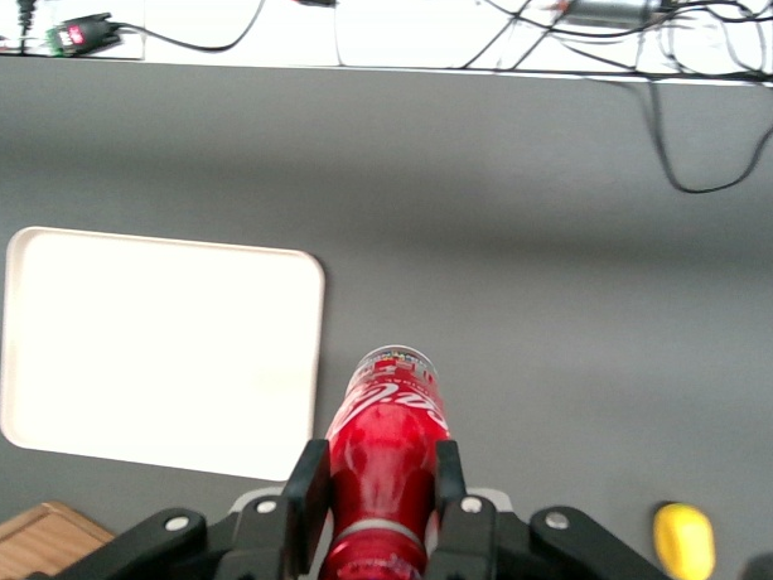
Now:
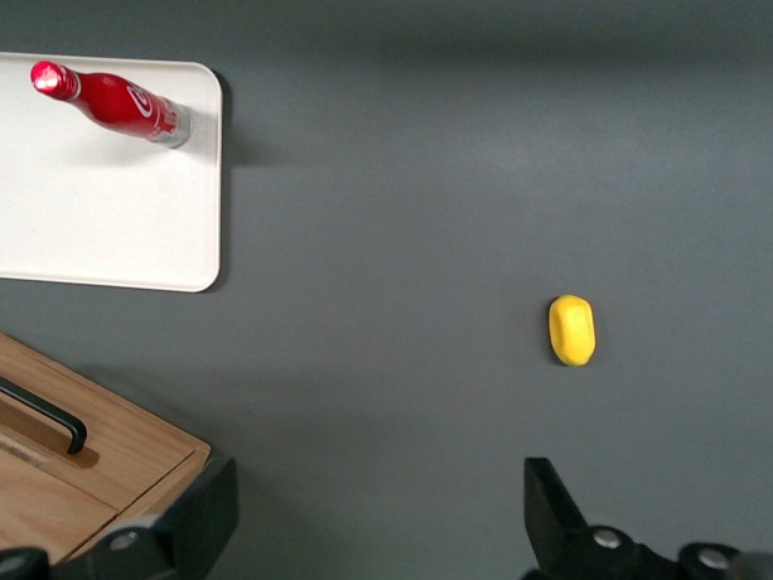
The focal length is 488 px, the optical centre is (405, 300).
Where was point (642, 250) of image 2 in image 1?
[756, 456]
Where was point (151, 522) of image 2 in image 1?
on the gripper
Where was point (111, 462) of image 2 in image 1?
out of view
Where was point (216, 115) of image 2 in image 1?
[316, 302]
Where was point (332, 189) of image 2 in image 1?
hidden
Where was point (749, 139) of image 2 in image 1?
out of view
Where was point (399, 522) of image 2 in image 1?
out of view
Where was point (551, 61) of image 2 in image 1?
[664, 264]
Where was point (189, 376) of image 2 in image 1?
hidden
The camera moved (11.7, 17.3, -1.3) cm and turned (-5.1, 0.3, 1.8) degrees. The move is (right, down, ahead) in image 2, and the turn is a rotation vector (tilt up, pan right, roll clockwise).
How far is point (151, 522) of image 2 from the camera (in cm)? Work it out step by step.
Same point in image 1: it moves with the camera, so can't triangulate
Depth by eye ≈ 10.6 cm
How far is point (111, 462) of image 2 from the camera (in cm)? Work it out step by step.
Same point in image 1: out of view, so can't triangulate
Depth by eye ≈ 48.7 cm
